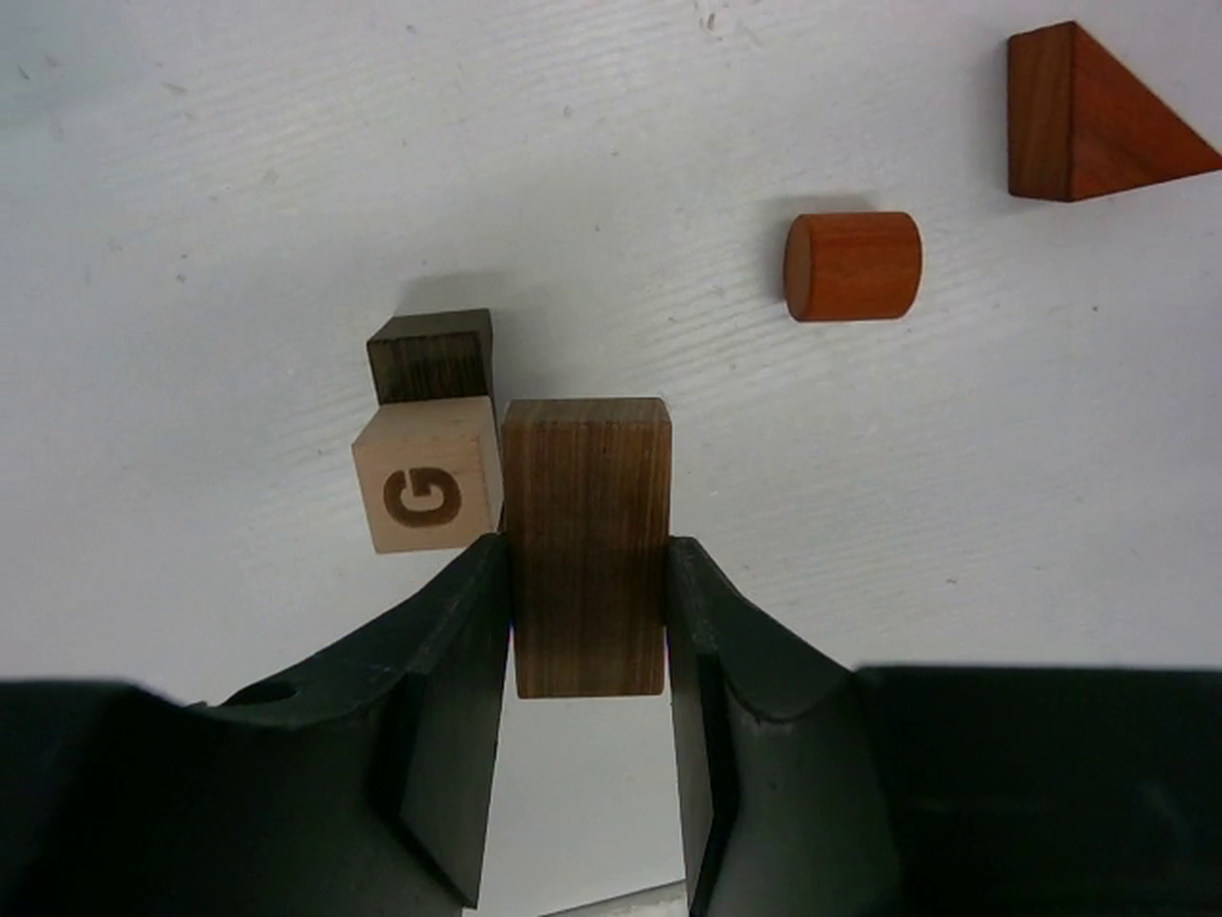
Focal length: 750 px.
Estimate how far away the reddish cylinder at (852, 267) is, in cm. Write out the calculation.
True span ≈ 2.8 cm
Endpoints: (852, 213), (852, 319)
Span in the image = 319 − 213 = 106 px
Distance from the camera = focal length × true span ÷ span in the image = 750 × 2.8 ÷ 106 = 19.8 cm
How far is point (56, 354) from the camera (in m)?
0.22
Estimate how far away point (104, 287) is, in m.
0.21
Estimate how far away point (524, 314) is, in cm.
22.0
